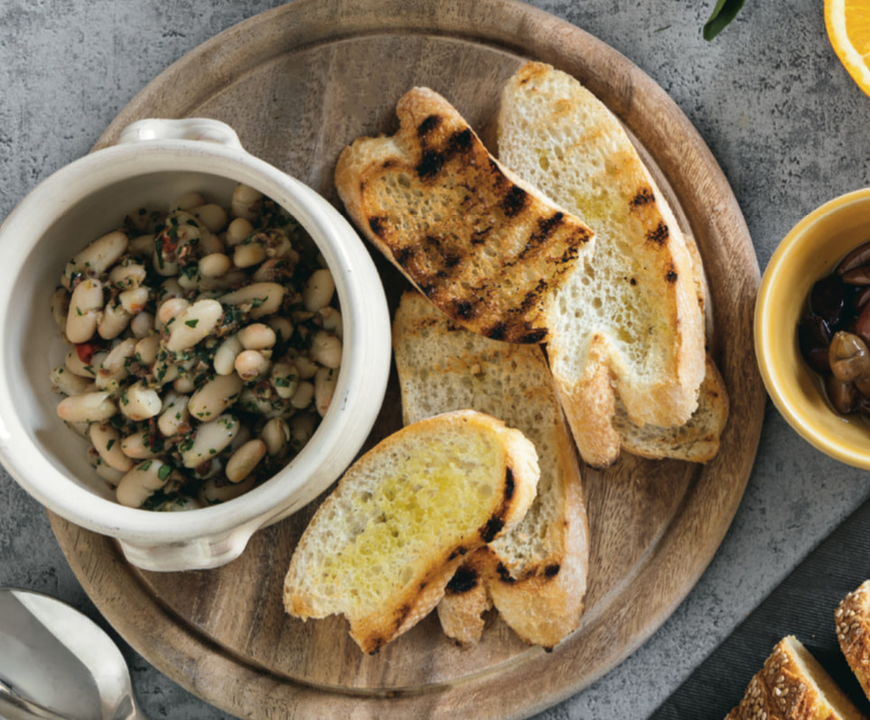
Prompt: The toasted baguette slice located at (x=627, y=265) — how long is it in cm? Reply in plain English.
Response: The real-world length of the toasted baguette slice located at (x=627, y=265) comes to approximately 14.2 cm.

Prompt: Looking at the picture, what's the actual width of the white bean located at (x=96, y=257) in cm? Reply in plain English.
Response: The real-world width of the white bean located at (x=96, y=257) is close to 1.1 cm.

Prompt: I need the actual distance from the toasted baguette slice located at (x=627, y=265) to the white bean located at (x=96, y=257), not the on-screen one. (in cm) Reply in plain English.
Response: The toasted baguette slice located at (x=627, y=265) and the white bean located at (x=96, y=257) sit about 19.9 cm from each other.

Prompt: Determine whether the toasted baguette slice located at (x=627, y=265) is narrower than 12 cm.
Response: yes

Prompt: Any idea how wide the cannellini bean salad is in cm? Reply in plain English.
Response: In reality, the cannellini bean salad is 10.7 cm wide.

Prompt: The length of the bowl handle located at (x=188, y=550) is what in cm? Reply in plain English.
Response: The longest visible dimension of the bowl handle located at (x=188, y=550) is 4.4 cm.

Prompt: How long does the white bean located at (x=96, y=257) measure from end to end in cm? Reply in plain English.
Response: Lengthwise, the white bean located at (x=96, y=257) comes in at around 2.8 cm.

